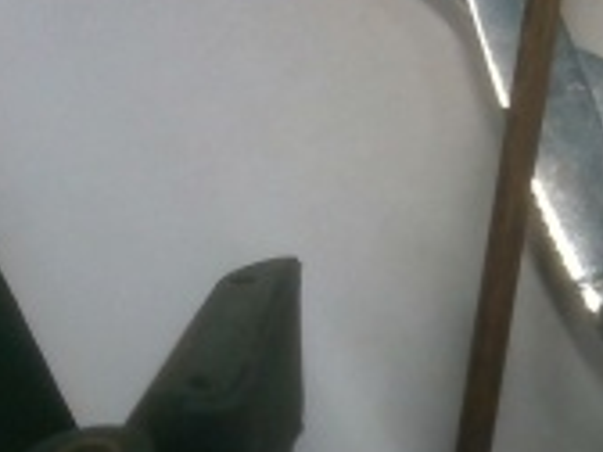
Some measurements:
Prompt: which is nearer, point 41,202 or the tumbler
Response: No tumbler visible.

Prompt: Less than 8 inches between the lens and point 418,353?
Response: Yep.

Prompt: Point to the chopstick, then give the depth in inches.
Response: 518,191, 4.9 inches

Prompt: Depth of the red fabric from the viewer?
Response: Not found.

